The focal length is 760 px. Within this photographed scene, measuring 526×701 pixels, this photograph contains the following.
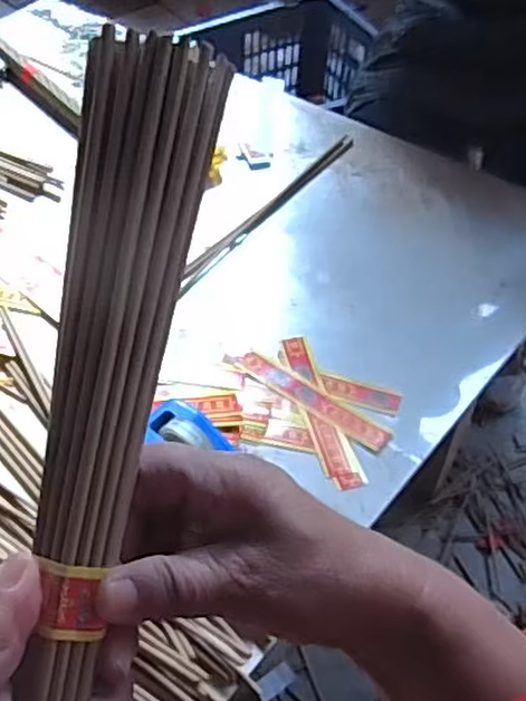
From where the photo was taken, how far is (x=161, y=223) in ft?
0.84

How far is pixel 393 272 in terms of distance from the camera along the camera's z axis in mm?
723

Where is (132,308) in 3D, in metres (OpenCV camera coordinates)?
(-0.043, -0.013, 0.249)

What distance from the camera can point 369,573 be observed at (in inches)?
10.51

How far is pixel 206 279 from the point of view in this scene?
71.1cm

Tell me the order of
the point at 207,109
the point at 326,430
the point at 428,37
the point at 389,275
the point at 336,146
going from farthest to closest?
the point at 428,37 > the point at 336,146 > the point at 389,275 > the point at 326,430 > the point at 207,109

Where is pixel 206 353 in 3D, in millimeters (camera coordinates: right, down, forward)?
(-49, 4, 641)

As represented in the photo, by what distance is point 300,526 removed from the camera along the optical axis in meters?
0.26

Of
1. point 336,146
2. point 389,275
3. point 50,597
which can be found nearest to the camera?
point 50,597

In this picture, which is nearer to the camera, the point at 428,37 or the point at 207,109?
the point at 207,109

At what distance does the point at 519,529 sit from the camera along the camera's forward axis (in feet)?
3.42

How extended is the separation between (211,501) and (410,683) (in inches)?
3.86

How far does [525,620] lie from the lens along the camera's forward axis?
0.72 meters

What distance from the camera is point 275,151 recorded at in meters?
0.85

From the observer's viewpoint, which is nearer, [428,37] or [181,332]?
[181,332]

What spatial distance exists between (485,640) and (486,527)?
79.5 centimetres

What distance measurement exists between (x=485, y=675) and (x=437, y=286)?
1.570ft

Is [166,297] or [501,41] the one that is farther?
[501,41]

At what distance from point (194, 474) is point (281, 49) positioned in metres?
1.34

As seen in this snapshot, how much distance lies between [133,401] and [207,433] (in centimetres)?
27.8

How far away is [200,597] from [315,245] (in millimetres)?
531

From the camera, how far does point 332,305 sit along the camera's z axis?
2.278 ft

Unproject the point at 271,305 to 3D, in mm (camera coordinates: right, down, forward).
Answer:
(6, -38, 688)
